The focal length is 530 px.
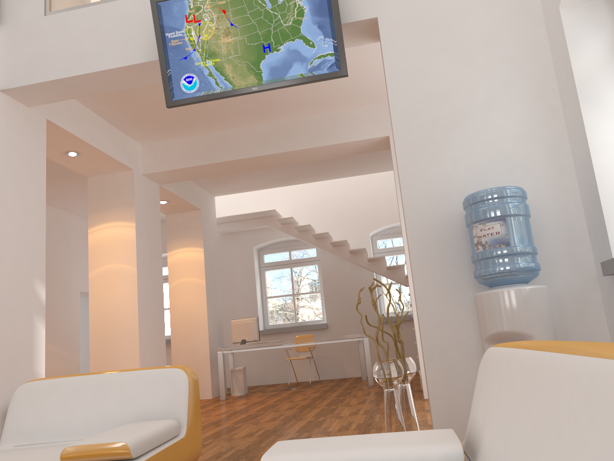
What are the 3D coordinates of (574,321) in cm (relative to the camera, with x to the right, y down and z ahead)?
(165, 56, 329)

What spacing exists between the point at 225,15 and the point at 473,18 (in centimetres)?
179

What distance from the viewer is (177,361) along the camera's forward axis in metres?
8.35

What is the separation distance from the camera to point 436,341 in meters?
3.42

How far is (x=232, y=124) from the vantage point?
6517mm

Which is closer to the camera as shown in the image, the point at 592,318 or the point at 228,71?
the point at 592,318

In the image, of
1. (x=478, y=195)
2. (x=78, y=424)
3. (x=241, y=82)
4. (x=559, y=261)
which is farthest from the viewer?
(x=241, y=82)

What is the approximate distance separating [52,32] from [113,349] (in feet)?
11.6

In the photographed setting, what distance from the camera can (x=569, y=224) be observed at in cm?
340

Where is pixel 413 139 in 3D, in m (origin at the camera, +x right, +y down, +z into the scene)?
(0.74, -0.63, 3.69)

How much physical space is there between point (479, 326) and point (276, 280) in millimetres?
9490

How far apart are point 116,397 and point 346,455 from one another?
156 centimetres

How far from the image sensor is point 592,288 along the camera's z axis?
3.31m

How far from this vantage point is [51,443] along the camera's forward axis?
8.08 ft

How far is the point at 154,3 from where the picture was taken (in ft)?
13.1

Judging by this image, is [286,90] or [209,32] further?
[286,90]

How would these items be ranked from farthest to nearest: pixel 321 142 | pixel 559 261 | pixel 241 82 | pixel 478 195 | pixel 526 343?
pixel 321 142
pixel 241 82
pixel 559 261
pixel 478 195
pixel 526 343

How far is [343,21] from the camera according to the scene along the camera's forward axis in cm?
396

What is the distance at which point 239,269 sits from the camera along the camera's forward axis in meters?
10.5

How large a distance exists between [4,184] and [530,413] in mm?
4491

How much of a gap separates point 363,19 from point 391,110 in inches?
29.8

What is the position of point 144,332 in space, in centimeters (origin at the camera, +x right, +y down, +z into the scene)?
(-193, 121, 632)

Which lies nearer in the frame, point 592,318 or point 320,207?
point 592,318
